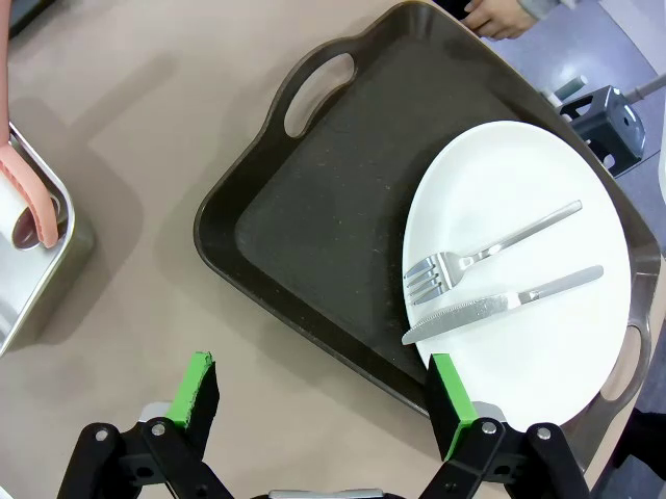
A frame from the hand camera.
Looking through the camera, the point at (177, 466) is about 7.3 cm away.
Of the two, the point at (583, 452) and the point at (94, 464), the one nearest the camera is the point at (94, 464).
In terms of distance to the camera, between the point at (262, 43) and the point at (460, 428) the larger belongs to the point at (262, 43).
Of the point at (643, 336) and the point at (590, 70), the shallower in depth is the point at (643, 336).
